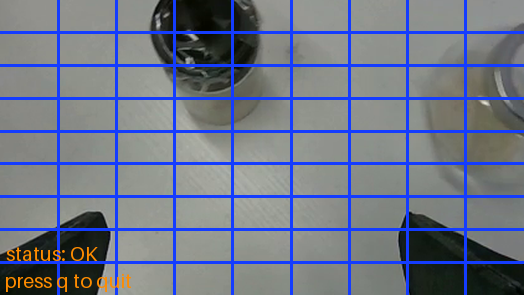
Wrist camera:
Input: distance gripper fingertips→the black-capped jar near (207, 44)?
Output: roughly 147 mm
